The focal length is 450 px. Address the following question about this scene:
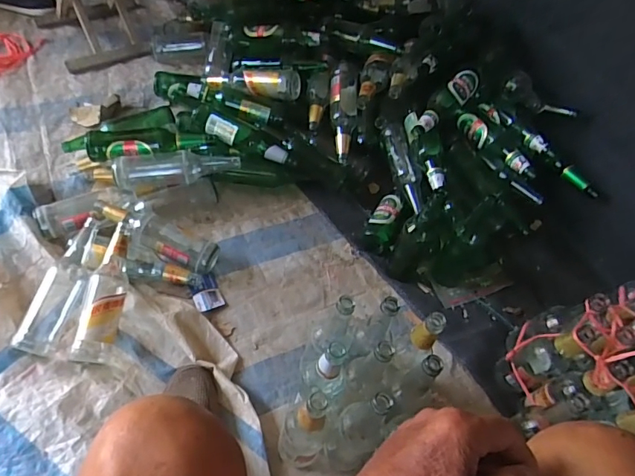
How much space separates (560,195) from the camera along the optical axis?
1.236 meters

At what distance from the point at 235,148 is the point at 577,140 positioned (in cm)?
85.8

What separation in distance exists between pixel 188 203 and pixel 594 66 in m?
0.997

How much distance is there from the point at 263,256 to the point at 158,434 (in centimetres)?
74.1

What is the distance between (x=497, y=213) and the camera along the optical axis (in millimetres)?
1112

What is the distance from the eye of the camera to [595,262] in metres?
1.161

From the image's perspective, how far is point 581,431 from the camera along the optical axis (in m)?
0.354

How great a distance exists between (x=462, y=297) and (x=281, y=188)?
1.693 ft

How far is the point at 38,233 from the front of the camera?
93.1 cm

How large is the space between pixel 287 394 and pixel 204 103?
2.458ft

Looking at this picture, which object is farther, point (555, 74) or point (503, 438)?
point (555, 74)

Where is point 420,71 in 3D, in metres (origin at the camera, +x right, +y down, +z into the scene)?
(0.256, -0.416, 1.128)

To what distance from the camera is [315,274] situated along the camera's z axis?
3.344ft

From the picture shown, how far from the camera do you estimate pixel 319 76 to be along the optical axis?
126.7 cm

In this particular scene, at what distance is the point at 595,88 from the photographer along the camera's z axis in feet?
3.468

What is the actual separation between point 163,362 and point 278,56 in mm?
907

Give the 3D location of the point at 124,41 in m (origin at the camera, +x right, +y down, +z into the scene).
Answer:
(-0.628, -0.640, 1.473)

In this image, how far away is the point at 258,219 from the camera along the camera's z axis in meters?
1.091

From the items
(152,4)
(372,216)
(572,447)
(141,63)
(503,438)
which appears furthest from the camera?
(152,4)

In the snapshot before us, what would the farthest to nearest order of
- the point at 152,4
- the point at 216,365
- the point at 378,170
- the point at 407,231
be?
the point at 152,4 → the point at 378,170 → the point at 407,231 → the point at 216,365

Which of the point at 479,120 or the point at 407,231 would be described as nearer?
the point at 407,231

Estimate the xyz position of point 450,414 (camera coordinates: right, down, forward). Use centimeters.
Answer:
(8.7, 11.5, 29.6)

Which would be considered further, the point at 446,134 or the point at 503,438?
the point at 446,134
